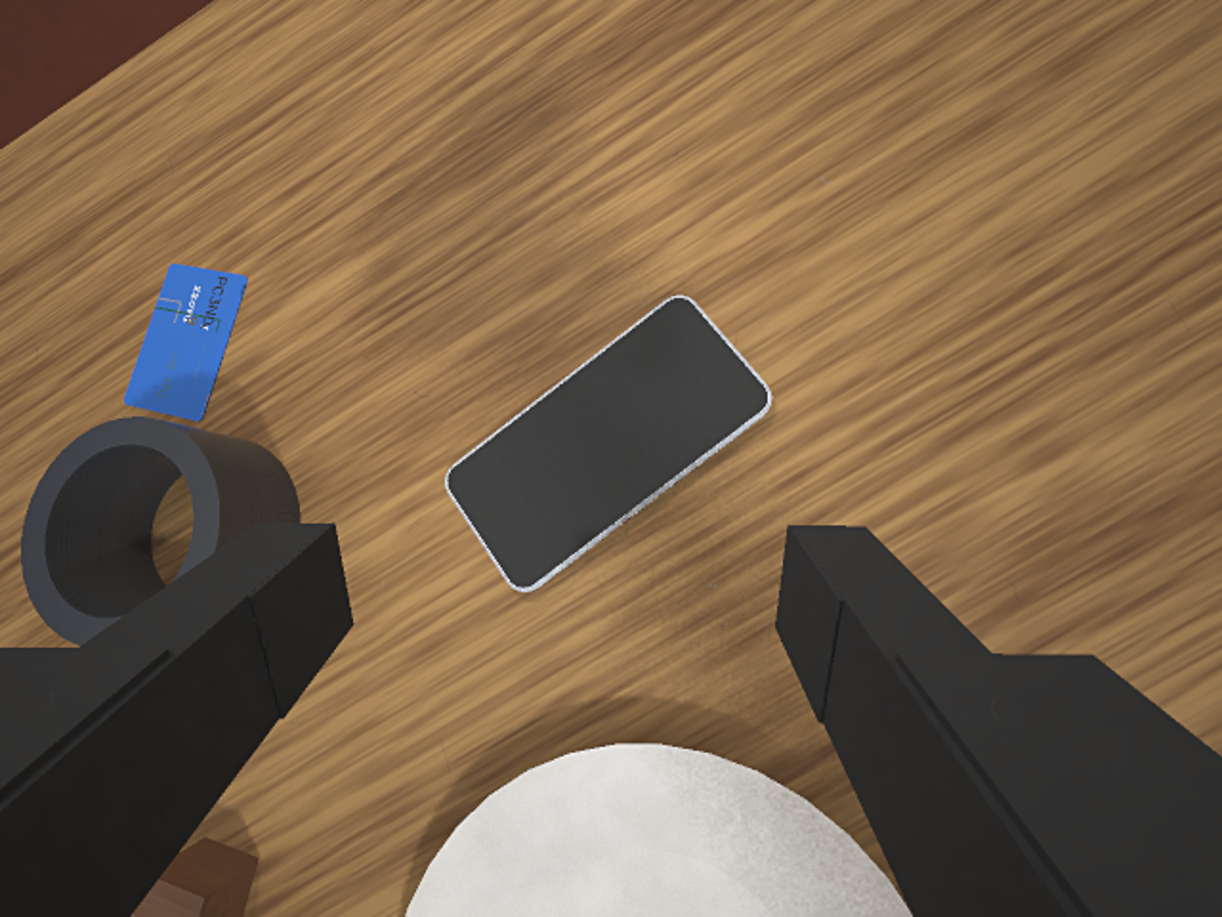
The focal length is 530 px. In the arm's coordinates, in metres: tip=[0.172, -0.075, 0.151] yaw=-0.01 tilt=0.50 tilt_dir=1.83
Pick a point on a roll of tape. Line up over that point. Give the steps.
Roll of tape: at (119, 509)
Spot straight below the gripper: (636, 554)
Error right in the picture ≈ -0.261 m
Error up in the picture ≈ 0.020 m
Picture right, in the arm's axes = (cos(yaw), sin(yaw)) = (cos(-0.01), sin(-0.01)) = (1.000, -0.010)
Picture up, in the arm's axes = (-sin(yaw), cos(yaw)) = (0.010, 1.000)
Move = error right × picture right + error up × picture up = -0.261 × (1.000, -0.010) + 0.020 × (0.010, 1.000) = (-0.261, 0.023) m
New position = tip + move = (0.172, -0.075) + (-0.261, 0.023) = (-0.089, -0.052) m
Length of the move = √((-0.261)² + 0.023²) = 0.262 m
Lined up before the move (within 0.02 m)? 0.262 ≥ 0.02, so no
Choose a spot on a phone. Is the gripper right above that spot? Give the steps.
Phone: at (606, 442)
Spot straight below the gripper: (636, 554)
Error right in the picture ≈ -0.014 m
Error up in the picture ≈ 0.052 m
Picture right, in the arm's axes = (cos(yaw), sin(yaw)) = (cos(-0.01), sin(-0.01)) = (1.000, -0.010)
Picture up, in the arm's axes = (-sin(yaw), cos(yaw)) = (0.010, 1.000)
Move = error right × picture right + error up × picture up = -0.014 × (1.000, -0.010) + 0.052 × (0.010, 1.000) = (-0.013, 0.052) m
New position = tip + move = (0.172, -0.075) + (-0.013, 0.052) = (0.159, -0.023) m
Length of the move = √((-0.013)² + 0.052²) = 0.054 m
Lined up (within 0.02 m)? 0.054 ≥ 0.02, so no
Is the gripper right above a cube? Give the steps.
Cube: at (203, 883)
Spot straight below the gripper: (636, 554)
Error right in the picture ≈ -0.186 m
Error up in the picture ≈ -0.141 m
Picture right, in the arm's axes = (cos(yaw), sin(yaw)) = (cos(-0.01), sin(-0.01)) = (1.000, -0.010)
Picture up, in the arm's axes = (-sin(yaw), cos(yaw)) = (0.010, 1.000)
Move = error right × picture right + error up × picture up = -0.186 × (1.000, -0.010) + (-0.141) × (0.010, 1.000) = (-0.187, -0.139) m
New position = tip + move = (0.172, -0.075) + (-0.187, -0.139) = (-0.015, -0.214) m
Length of the move = √((-0.187)² + (-0.139)²) = 0.233 m
Lined up (within 0.02 m)? 0.233 ≥ 0.02, so no
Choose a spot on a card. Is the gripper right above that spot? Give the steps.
Card: at (186, 341)
Spot straight below the gripper: (636, 554)
Error right in the picture ≈ -0.255 m
Error up in the picture ≈ 0.115 m
Picture right, in the arm's axes = (cos(yaw), sin(yaw)) = (cos(-0.01), sin(-0.01)) = (1.000, -0.010)
Picture up, in the arm's axes = (-sin(yaw), cos(yaw)) = (0.010, 1.000)
Move = error right × picture right + error up × picture up = -0.255 × (1.000, -0.010) + 0.115 × (0.010, 1.000) = (-0.254, 0.118) m
New position = tip + move = (0.172, -0.075) + (-0.254, 0.118) = (-0.082, 0.043) m
Length of the move = √((-0.254)² + 0.118²) = 0.280 m
Lined up (within 0.02 m)? 0.280 ≥ 0.02, so no
